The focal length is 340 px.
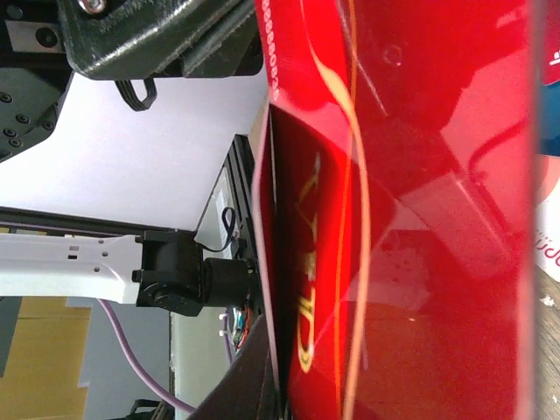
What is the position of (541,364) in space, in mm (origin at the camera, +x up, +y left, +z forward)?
(-72, -123, 158)

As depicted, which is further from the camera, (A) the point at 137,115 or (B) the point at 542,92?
(A) the point at 137,115

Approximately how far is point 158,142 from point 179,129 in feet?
0.156

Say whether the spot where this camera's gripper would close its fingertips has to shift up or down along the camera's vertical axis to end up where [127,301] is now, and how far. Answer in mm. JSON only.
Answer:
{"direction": "down", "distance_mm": 67}

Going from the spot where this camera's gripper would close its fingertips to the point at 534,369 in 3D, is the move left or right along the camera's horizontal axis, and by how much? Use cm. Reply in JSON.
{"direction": "right", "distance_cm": 12.0}

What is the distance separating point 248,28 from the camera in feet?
0.295

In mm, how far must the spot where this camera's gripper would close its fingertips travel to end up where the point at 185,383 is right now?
708

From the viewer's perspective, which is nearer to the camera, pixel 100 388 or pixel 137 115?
pixel 137 115

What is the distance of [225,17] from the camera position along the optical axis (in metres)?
0.083

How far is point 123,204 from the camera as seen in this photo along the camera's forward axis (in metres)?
0.722

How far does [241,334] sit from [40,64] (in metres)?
0.401

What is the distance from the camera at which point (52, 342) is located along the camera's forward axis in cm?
292.3

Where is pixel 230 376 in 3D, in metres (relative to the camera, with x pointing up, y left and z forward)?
(-0.030, 0.008, 0.060)

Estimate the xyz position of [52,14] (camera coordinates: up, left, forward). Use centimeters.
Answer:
(6.4, 7.4, 11.1)

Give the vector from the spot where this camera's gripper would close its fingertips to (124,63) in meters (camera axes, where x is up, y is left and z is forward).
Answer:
(0.077, 0.046, 0.002)

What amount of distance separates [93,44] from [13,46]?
3.3 cm

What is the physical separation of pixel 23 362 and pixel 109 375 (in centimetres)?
67.3

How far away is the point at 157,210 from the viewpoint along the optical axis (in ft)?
2.476

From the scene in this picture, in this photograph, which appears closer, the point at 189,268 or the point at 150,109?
the point at 189,268

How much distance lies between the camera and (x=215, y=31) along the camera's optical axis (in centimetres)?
8.9

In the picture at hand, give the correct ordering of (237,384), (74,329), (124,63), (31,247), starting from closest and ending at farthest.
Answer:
(237,384), (124,63), (31,247), (74,329)

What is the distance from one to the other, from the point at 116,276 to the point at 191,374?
400 mm

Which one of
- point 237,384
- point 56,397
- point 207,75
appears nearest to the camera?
point 237,384

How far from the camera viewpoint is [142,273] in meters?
0.366

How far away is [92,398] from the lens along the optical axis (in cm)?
287.0

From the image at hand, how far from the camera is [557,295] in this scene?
15.7 centimetres

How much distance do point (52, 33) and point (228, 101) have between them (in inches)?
20.15
